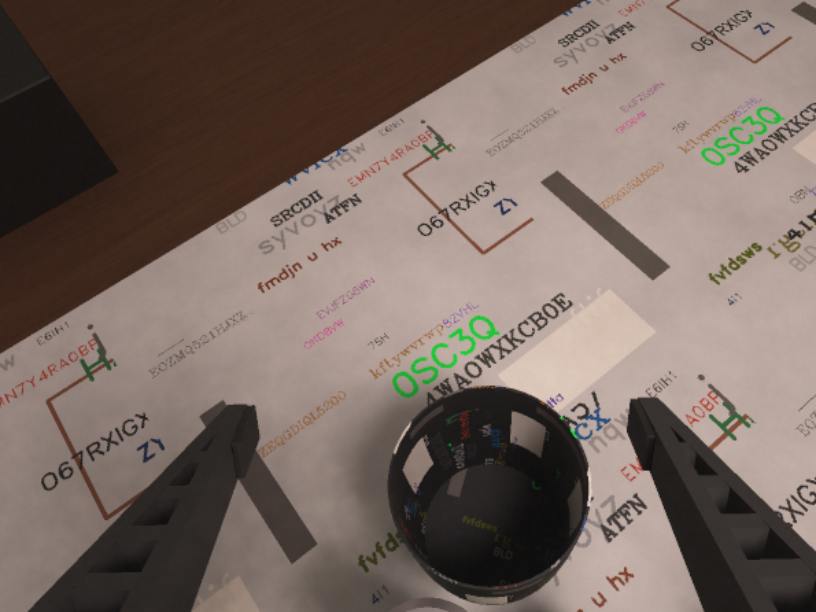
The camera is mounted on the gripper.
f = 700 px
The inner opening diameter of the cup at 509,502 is 3.5 in.
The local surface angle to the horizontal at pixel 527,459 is 84 degrees.
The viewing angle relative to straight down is 30 degrees.
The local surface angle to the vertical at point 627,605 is 90 degrees.
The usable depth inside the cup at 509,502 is 4.2 in.
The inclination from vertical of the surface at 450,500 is 90 degrees.
